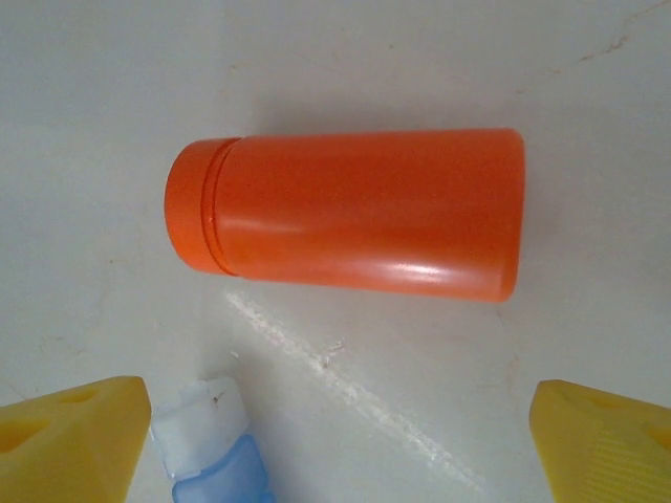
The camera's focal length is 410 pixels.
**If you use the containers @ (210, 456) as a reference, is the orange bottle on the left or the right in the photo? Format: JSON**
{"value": "right"}

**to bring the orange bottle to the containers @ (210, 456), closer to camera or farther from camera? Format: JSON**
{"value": "farther"}

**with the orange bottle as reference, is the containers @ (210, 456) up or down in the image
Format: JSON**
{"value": "down"}

